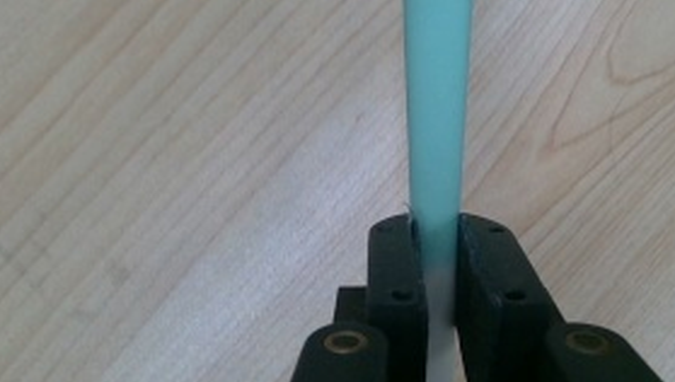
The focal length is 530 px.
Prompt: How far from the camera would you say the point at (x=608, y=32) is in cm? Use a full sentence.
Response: From the viewpoint of this photo, the point at (x=608, y=32) is 15.7 cm away.

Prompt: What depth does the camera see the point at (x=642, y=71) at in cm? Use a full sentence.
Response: The distance between the lens and the point at (x=642, y=71) is 15.3 cm.

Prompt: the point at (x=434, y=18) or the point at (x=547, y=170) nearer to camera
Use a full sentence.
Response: In this photo, of the point at (x=434, y=18) and the point at (x=547, y=170), the one closer to the camera is the point at (x=434, y=18).

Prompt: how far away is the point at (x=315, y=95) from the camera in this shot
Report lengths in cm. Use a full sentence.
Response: The point at (x=315, y=95) lies at roughly 16.5 cm from the camera.

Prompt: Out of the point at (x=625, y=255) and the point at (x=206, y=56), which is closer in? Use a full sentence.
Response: Of the point at (x=625, y=255) and the point at (x=206, y=56), the lower depth value goes to the point at (x=625, y=255).

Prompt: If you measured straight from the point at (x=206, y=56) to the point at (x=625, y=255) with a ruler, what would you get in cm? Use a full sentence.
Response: The vector from the point at (x=206, y=56) to the point at (x=625, y=255) has a length of 14.0 cm.

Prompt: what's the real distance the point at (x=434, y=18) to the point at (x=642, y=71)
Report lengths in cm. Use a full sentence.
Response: The estimated distance from the point at (x=642, y=71) to the point at (x=434, y=18) is 10.8 cm.

